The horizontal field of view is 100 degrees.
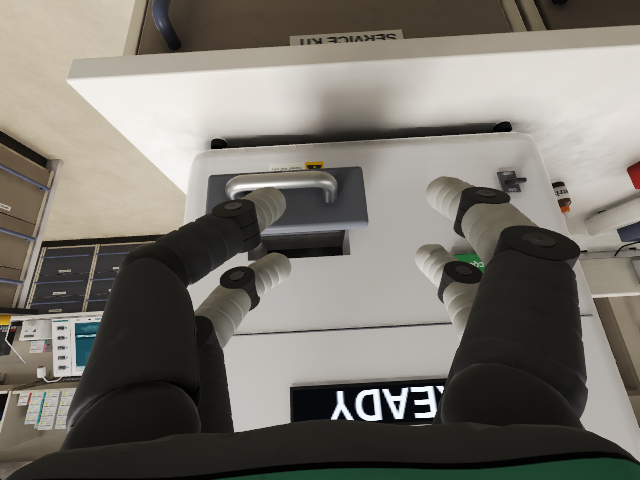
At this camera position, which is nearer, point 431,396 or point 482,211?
point 482,211

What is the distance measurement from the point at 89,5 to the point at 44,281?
3210 millimetres

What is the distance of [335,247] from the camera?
16.66 inches

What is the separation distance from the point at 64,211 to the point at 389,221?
3.31 meters

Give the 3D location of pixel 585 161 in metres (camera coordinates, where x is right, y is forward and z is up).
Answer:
(0.475, 0.482, 0.140)

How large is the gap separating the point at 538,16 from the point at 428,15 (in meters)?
0.15

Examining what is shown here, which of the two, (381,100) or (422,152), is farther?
(422,152)

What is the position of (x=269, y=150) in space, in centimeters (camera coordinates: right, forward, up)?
(-6.7, 35.6, 11.8)

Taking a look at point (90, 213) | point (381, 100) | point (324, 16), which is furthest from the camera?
point (90, 213)

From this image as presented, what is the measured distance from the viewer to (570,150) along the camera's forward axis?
447mm

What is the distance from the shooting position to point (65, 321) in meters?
2.88

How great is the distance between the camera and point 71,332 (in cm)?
287.6

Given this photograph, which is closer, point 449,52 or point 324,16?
point 449,52

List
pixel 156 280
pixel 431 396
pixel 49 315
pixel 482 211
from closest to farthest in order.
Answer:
1. pixel 156 280
2. pixel 482 211
3. pixel 431 396
4. pixel 49 315

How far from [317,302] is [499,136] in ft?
1.05

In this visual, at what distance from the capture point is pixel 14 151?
154.6 centimetres

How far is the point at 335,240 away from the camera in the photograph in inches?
15.52

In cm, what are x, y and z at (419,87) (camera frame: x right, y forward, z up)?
(11.5, 31.1, 17.6)

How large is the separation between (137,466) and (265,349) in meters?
0.27

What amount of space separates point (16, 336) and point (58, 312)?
1.40 metres

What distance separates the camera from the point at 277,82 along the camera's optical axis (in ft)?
0.97

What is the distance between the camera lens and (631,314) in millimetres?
3458

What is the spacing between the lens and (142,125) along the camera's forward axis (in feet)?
1.13
